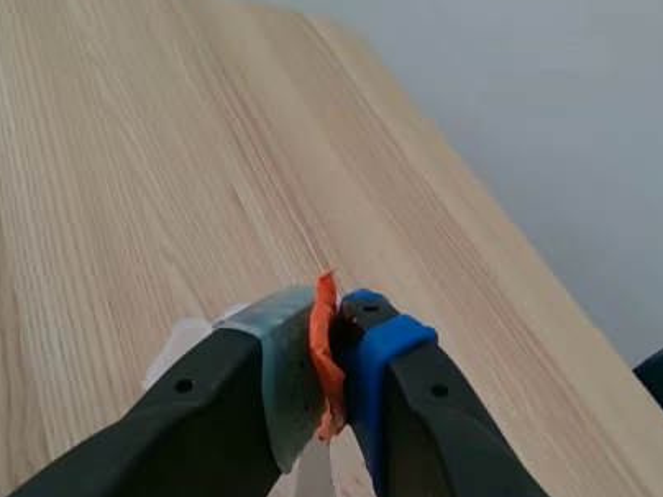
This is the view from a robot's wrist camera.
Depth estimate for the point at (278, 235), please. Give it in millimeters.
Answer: around 430 mm
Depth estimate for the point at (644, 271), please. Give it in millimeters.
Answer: around 1009 mm
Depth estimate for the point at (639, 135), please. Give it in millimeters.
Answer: around 915 mm
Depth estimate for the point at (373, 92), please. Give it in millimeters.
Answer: around 659 mm
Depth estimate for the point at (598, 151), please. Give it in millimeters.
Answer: around 951 mm
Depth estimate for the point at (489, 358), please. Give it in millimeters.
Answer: around 420 mm
